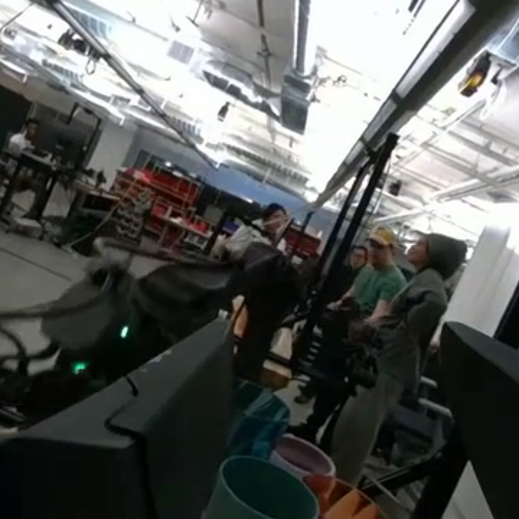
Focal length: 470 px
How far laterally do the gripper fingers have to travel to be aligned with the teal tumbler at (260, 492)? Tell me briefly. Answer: About 4.8 centimetres left, I think.
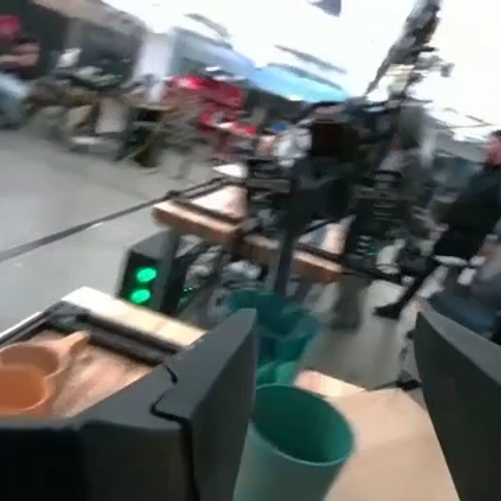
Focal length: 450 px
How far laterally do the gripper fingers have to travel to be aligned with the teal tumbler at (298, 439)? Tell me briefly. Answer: About 1.5 centimetres left, I think.
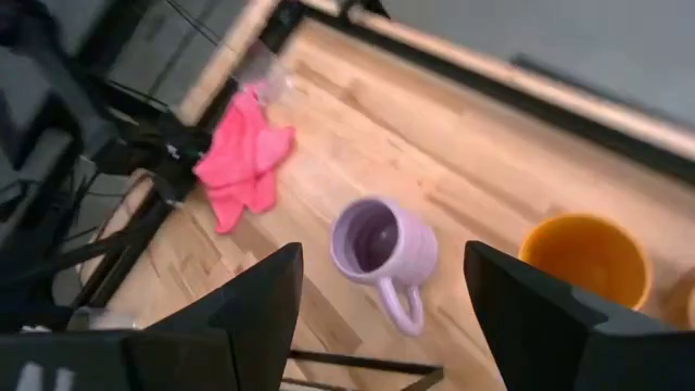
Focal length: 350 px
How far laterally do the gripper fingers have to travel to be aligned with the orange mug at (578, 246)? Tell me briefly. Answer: About 17.8 centimetres right, I think.
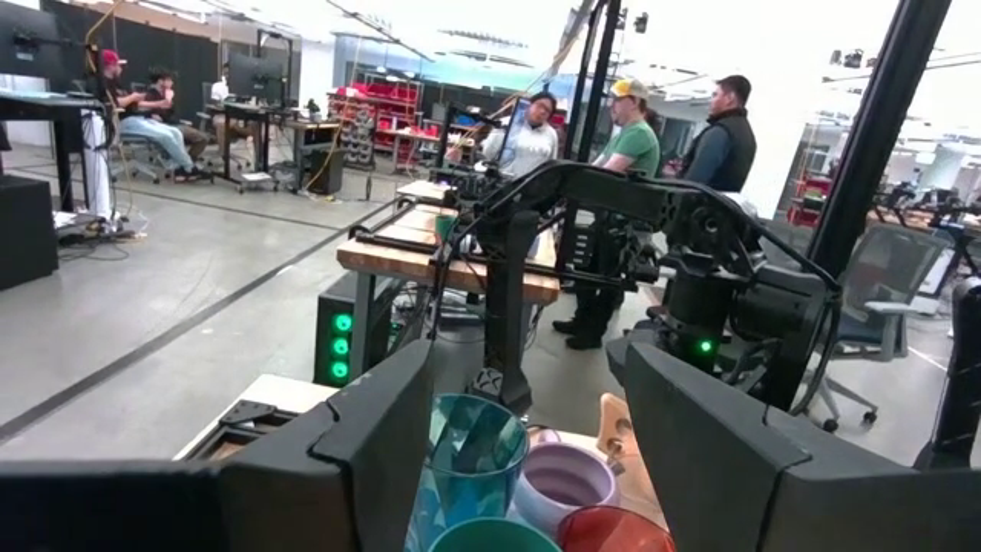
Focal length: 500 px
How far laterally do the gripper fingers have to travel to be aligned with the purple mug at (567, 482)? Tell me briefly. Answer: About 5.1 centimetres right, I think.
